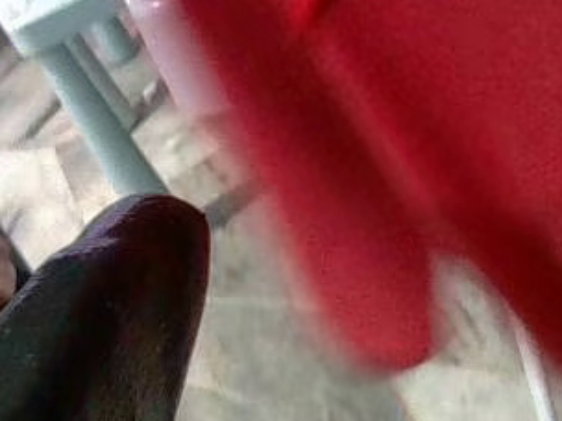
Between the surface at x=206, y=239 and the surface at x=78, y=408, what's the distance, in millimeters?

approximately 38 millimeters

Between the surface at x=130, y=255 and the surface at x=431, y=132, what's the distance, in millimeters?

approximately 95 millimeters

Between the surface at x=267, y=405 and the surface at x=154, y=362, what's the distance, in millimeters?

approximately 937 millimeters

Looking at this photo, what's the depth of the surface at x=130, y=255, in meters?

approximately 0.081 meters

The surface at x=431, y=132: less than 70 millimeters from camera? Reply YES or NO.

NO

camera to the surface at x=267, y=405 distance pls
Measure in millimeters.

approximately 990 millimeters

